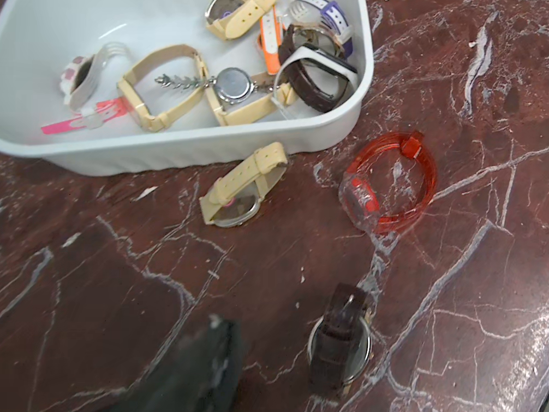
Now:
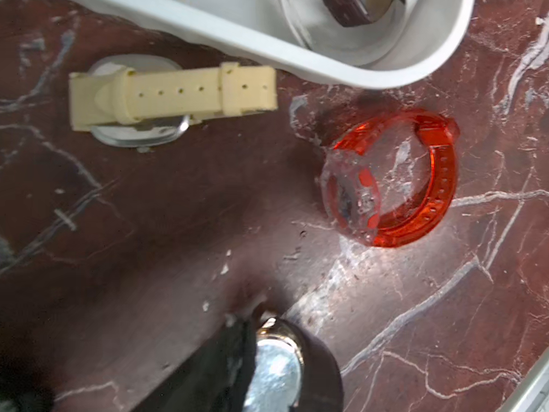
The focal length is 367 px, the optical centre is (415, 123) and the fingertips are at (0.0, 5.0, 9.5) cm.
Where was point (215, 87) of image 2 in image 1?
[253, 162]
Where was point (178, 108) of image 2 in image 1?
[241, 182]
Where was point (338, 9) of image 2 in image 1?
[314, 103]
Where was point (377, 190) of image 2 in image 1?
[382, 199]
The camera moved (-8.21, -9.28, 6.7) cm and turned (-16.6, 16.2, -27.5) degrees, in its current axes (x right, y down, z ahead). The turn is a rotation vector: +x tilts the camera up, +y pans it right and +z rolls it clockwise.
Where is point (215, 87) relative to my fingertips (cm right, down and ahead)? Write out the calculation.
Same point in image 1: (253, 162)
Lens distortion: small
Corrected for the turn = (253, 162) rotated by (16.6, -16.2, 27.5) degrees = (127, -74)
Parallax in y = -74 − 87 = -161 px
Pixels from centre = -74 − 123 = -197 px
Depth = (focal length × move down − pixels from centre × move ahead) / parallax = (367 × (-9.28) − (-197) × 6.7) / (-161) = (-3405.76 − (-1319.9)) / (-161) = -2085.86 / (-161) = 13.0 cm
Right of the camera = (x − centre x) × depth / focal length = (215 − 415) × 13.0 / 367 = -7.1 cm
Down from the camera = (y − centre y) × depth / focal length = (87 − 123) × 13.0 / 367 = -1.3 cm
Offset = (right, down, depth) − fingertips = (-7.1, -1.3, 13.0) − (0.0, 5.0, 9.5) = (-7.1, -6.3, 3.5) cm
If I closed now, would that point be between the fingertips? no
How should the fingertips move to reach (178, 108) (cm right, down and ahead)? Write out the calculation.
Same point in image 1: (241, 182)
Lens distortion: small
Corrected for the turn = (241, 182) rotated by (16.6, -16.2, 27.5) degrees = (102, -59)
Parallax in y = -59 − 108 = -167 px
Pixels from centre = -59 − 123 = -182 px
Depth = (focal length × move down − pixels from centre × move ahead) / parallax = (367 × (-9.28) − (-182) × 6.7) / (-167) = (-3405.76 − (-1219.4)) / (-167) = -2186.36 / (-167) = 13.1 cm
Right of the camera = (x − centre x) × depth / focal length = (178 − 415) × 13.1 / 367 = -8.5 cm
Down from the camera = (y − centre y) × depth / focal length = (108 − 123) × 13.1 / 367 = -0.5 cm
Offset = (right, down, depth) − fingertips = (-8.5, -0.5, 13.1) − (0.0, 5.0, 9.5) = (-8.5, -5.5, 3.6) cm
If I closed now, would that point be between the fingertips? no
